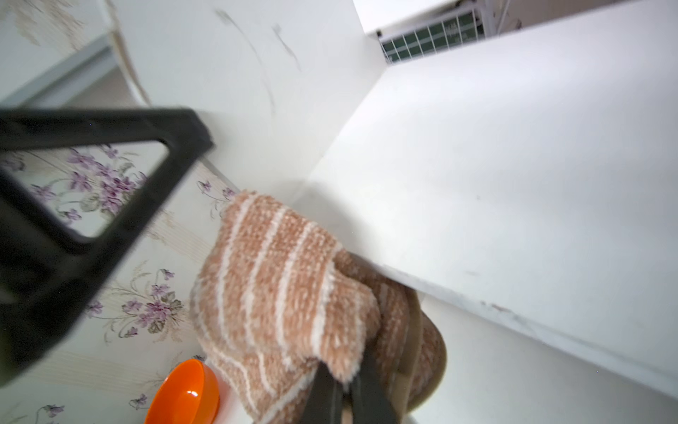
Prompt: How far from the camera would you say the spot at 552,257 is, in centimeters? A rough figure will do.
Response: 6 centimeters.

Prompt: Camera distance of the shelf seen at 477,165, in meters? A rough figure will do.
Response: 0.09 meters.

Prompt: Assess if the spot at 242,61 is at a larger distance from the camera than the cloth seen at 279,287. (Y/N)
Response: Y.

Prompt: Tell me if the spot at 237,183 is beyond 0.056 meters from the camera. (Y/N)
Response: Y.

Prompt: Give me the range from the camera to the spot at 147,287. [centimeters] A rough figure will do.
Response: 39 centimeters.

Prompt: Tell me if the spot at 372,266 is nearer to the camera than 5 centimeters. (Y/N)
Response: N.

